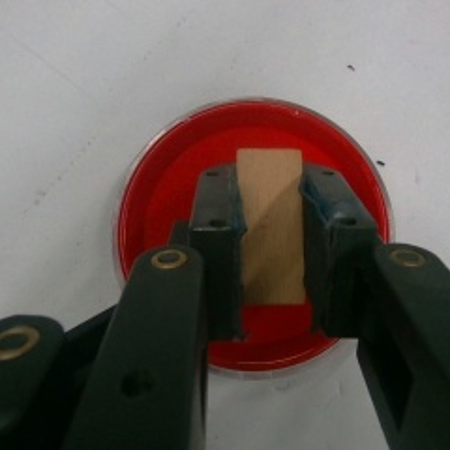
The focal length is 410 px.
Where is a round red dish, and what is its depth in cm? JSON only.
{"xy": [244, 124], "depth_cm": 11.9}
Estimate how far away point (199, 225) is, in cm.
8.1
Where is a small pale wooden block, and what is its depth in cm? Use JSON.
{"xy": [269, 167], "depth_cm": 10.1}
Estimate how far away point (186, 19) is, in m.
0.136
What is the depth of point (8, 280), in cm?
12.6
